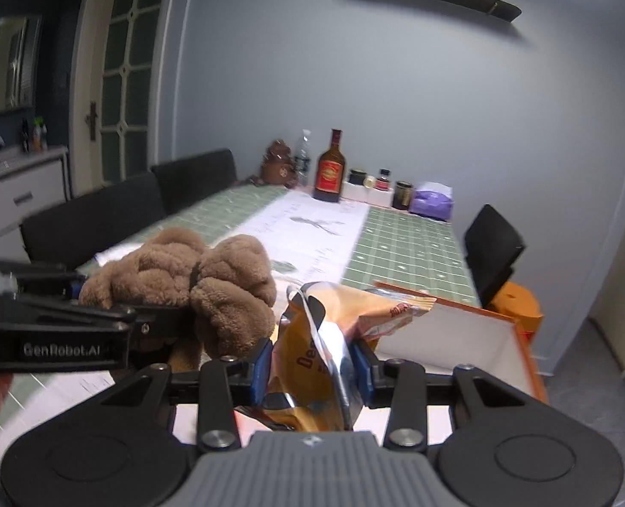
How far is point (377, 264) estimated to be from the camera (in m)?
0.721

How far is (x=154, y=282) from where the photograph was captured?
0.544 feet

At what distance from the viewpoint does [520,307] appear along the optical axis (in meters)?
0.952

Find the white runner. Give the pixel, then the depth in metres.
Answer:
(314,234), 0.825 metres

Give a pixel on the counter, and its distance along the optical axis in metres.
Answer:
(408, 247), 0.836 metres

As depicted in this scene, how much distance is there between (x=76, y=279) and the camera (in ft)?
0.556

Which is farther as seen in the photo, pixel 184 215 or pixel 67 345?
pixel 184 215

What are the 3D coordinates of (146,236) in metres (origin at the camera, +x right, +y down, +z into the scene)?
(-0.403, -0.046, 0.705)

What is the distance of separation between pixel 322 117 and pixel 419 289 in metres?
0.808

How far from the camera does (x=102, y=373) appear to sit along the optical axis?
1.092 ft

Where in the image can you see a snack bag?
[318, 345]

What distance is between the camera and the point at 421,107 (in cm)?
104.2

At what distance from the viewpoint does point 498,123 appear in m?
0.976

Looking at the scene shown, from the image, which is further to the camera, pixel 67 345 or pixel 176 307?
pixel 176 307

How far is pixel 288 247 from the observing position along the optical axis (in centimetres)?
73.5

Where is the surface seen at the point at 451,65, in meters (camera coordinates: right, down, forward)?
(0.504, -0.696, 0.943)

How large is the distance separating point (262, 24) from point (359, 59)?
1.409 ft

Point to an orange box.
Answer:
(455, 337)

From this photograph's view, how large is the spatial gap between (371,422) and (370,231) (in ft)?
2.043

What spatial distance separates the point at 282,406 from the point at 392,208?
1107 mm

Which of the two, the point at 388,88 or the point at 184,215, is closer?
the point at 184,215
